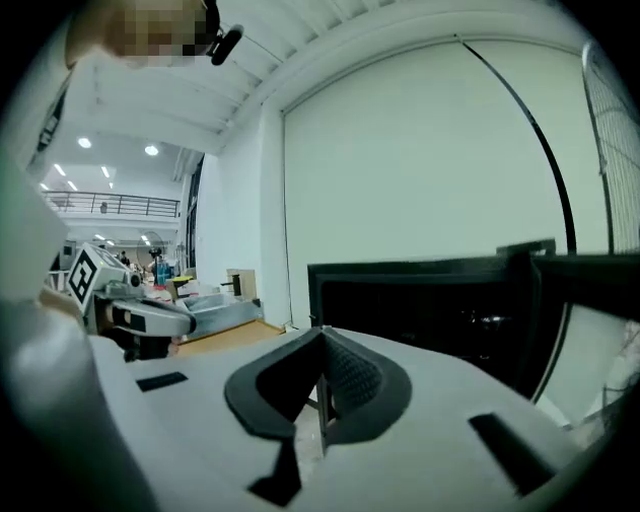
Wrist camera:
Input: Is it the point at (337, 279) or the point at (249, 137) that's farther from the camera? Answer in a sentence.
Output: The point at (249, 137) is farther.
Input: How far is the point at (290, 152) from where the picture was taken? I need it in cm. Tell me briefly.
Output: Roughly 118.3 cm from the viewpoint.
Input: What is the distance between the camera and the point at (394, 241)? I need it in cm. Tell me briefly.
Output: 73.9 cm from the camera.
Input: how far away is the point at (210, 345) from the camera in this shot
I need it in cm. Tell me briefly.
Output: Estimated at 62.8 cm.
